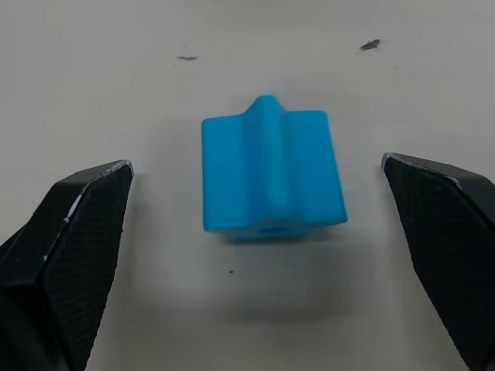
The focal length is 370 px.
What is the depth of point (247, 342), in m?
0.085
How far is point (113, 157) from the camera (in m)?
0.105
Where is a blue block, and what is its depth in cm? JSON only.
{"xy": [270, 172], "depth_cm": 7.6}
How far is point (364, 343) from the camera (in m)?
0.082
